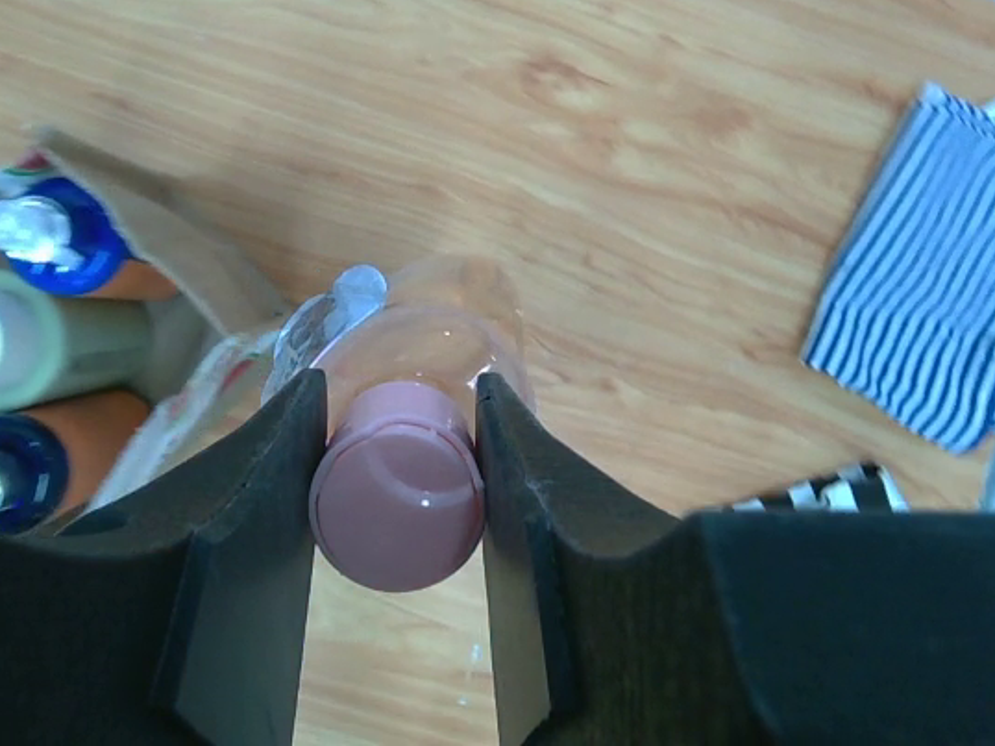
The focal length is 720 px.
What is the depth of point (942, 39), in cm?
48.6
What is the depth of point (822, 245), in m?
0.479
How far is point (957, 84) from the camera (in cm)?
48.6
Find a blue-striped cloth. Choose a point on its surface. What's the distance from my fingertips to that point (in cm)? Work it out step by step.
Where the fingertips would meet: pixel (402, 392), depth ≈ 14.9 cm
Blue-striped cloth: pixel (940, 285), depth ≈ 46.6 cm
Ahead = object depth − fingertip depth = 46.6 − 14.9 = 31.7 cm
Right of the fingertips ≈ 33.8 cm
Down from the fingertips ≈ -2.7 cm
Distance = √(ahead² + right² + down²) = √(31.7² + 33.8² + (-2.7)²) = 46.4 cm
